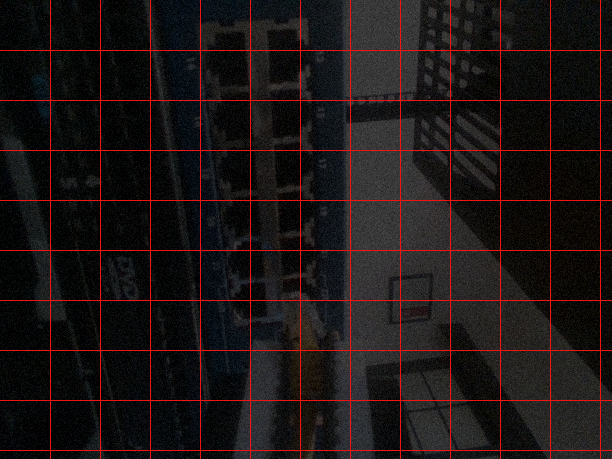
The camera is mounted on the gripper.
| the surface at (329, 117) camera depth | 14.8 centimetres. |
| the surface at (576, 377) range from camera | 380.7 centimetres. |
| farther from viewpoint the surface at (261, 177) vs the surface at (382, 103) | The surface at (382, 103). |
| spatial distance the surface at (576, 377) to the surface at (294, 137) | 415.9 centimetres. |
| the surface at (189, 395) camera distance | 16.8 centimetres. |
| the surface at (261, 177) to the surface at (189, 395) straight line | 6.7 centimetres. |
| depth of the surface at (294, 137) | 14.9 centimetres. |
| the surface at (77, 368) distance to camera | 15.5 centimetres. |
